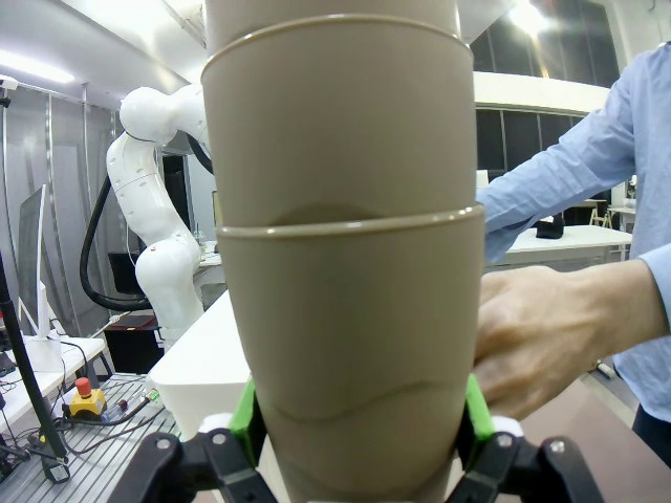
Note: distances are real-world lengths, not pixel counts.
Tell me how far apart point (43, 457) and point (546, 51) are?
6748 millimetres

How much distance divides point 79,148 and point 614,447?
4484 mm

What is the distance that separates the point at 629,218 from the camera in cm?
306.9

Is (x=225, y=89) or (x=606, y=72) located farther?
(x=606, y=72)

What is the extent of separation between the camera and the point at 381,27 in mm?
67

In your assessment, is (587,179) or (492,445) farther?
(587,179)

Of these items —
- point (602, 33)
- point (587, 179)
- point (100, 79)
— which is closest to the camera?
point (587, 179)

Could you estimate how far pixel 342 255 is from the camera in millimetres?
79

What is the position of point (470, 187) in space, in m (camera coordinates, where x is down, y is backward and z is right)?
(-0.020, -0.088, 0.034)

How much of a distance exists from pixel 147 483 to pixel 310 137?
0.094 m

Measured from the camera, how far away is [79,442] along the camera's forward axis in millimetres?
637

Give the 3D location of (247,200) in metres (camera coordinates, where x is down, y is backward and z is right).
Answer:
(-0.015, -0.084, -0.019)

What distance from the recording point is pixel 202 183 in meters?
5.445

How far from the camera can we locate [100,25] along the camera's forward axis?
194.7 centimetres

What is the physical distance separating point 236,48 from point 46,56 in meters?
3.416

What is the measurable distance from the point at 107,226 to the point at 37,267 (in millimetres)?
3822

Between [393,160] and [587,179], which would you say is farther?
[587,179]

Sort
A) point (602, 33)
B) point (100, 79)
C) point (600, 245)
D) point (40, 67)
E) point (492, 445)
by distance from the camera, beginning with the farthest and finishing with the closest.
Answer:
point (602, 33), point (100, 79), point (40, 67), point (600, 245), point (492, 445)

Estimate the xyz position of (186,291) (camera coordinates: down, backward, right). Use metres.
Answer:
(0.052, -0.744, -0.307)

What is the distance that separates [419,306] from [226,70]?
7.1 cm

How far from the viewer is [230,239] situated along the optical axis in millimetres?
90

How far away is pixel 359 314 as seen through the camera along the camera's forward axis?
8.3cm

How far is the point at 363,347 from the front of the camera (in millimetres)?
86
